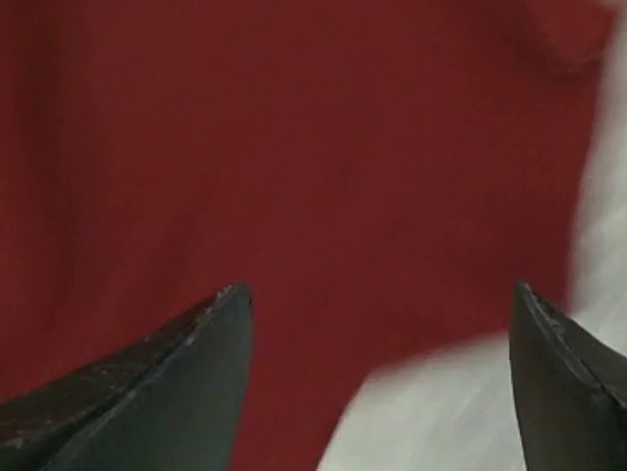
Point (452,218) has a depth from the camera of 29cm.
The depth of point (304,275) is 29cm.
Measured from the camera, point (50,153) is 28cm away.
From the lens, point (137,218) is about 28cm away.
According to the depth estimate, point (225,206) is 28cm from the camera.
